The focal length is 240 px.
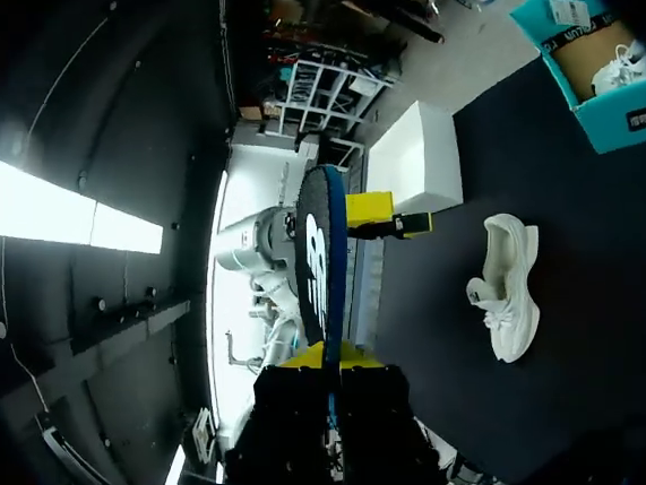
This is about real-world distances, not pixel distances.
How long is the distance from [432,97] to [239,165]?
13.849 ft

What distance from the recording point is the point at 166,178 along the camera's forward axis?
353.4 cm

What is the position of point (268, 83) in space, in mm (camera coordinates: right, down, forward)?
(-848, -2446, 2978)

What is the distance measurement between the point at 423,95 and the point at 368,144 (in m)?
1.58

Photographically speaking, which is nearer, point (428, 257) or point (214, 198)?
point (428, 257)

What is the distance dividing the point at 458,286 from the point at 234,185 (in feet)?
16.58

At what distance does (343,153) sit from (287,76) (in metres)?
1.77

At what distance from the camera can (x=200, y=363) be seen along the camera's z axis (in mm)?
4347

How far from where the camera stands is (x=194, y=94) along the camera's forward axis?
10.334 ft

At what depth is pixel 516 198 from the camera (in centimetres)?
38.5

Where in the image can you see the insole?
(325, 260)

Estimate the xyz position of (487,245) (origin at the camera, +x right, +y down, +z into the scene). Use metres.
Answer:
(0.386, 0.003, 0.466)

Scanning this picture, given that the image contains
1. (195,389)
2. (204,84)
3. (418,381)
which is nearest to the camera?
(418,381)

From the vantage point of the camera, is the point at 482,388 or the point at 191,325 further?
the point at 191,325

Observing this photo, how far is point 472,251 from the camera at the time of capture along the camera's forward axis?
51.5cm

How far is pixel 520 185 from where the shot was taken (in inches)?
14.60

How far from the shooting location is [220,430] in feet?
13.38

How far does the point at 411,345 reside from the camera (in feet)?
2.32
